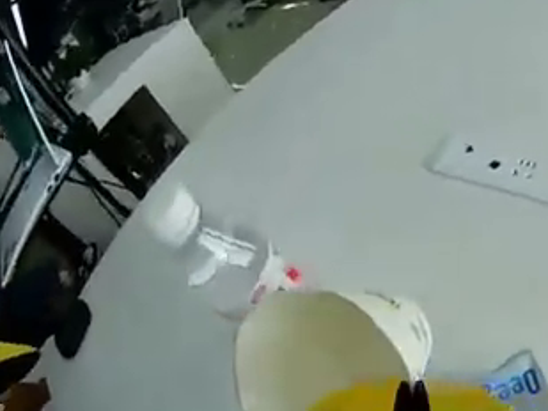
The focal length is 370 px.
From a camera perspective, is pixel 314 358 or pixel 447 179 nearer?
pixel 314 358

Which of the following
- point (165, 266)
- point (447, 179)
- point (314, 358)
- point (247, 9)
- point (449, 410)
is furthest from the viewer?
point (247, 9)

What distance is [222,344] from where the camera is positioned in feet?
1.183

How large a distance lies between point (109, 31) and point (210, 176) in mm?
5274

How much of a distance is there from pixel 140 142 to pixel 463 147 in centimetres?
180.4

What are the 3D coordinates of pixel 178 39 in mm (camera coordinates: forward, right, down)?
(1712, -532, -799)

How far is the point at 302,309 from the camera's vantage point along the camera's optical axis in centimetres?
13.9

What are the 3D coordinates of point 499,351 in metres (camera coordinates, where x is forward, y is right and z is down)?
(0.214, 0.152, 0.106)

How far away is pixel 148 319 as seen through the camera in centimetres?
45.0

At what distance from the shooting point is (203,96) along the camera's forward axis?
6.120 feet

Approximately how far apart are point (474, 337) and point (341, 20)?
678mm

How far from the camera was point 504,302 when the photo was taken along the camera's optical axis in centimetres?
23.2

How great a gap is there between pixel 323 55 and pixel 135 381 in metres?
0.585

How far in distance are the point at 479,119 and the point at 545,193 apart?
0.127 metres

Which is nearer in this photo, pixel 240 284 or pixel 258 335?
pixel 258 335

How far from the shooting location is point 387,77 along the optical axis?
19.19 inches

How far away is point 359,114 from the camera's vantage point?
1.519ft

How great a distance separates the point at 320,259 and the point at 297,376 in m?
0.223

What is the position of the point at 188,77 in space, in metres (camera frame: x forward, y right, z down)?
(1.801, -0.467, -0.631)

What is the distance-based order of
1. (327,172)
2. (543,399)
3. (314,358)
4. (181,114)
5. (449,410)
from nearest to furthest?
(449,410), (314,358), (543,399), (327,172), (181,114)

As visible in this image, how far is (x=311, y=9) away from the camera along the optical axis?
116.08 inches

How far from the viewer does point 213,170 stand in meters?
0.565
